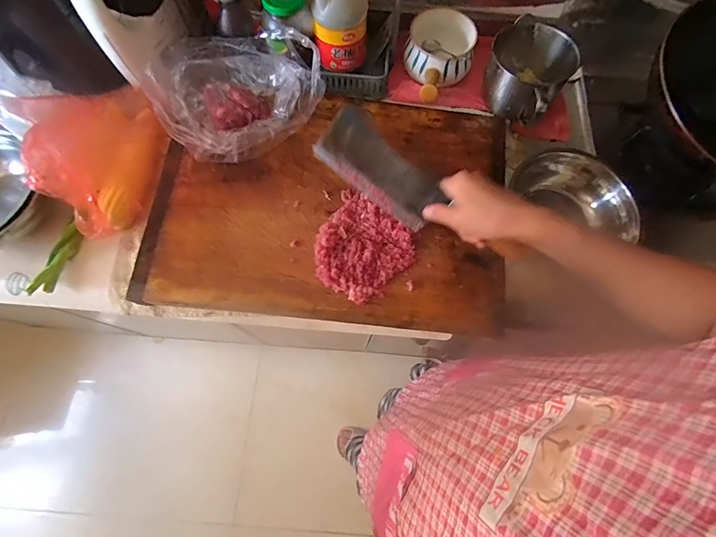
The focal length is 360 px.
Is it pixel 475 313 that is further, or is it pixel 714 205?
pixel 714 205

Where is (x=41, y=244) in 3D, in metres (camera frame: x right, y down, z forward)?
(-0.488, -0.037, 0.549)

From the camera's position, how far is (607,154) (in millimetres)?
696

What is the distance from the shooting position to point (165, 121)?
524mm

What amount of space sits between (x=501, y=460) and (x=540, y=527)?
2.63 inches

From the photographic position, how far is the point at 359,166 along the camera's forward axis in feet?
1.379

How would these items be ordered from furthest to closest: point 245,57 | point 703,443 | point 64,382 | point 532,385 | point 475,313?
point 64,382
point 245,57
point 475,313
point 532,385
point 703,443

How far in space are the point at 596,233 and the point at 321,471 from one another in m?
1.163

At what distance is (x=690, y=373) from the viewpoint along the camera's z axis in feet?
0.736

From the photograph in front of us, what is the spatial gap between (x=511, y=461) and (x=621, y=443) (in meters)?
0.087

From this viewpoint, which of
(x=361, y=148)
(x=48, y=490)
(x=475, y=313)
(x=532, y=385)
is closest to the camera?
(x=532, y=385)

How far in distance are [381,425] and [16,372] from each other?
158.3 centimetres

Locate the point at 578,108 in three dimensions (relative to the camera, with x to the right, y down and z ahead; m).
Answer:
(0.425, -0.309, 0.686)

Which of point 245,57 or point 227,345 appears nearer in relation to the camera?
point 245,57

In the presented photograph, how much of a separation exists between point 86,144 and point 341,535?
1.219 m

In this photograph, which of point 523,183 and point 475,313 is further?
point 523,183

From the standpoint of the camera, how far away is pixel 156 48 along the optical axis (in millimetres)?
563

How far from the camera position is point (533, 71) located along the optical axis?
2.218 feet

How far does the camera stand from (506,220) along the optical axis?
34.9cm

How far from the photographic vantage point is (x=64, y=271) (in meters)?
0.538

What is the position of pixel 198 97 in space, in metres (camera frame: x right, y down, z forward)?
(-0.259, -0.277, 0.577)

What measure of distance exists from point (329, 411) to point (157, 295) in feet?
2.936

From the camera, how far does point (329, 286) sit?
1.653ft
